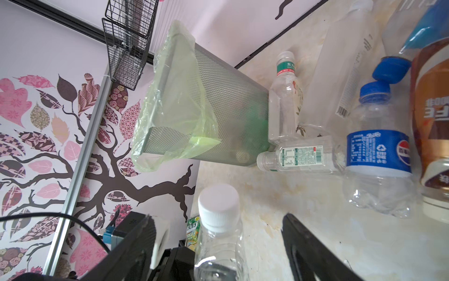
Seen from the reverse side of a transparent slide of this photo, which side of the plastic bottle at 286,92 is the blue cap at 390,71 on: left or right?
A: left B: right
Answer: A
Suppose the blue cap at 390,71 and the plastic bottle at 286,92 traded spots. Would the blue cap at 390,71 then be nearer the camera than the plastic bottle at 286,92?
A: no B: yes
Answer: A
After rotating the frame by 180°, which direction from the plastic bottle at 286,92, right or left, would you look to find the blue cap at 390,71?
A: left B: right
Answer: A
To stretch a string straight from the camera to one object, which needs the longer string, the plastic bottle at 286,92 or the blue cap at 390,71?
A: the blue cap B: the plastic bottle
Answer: B
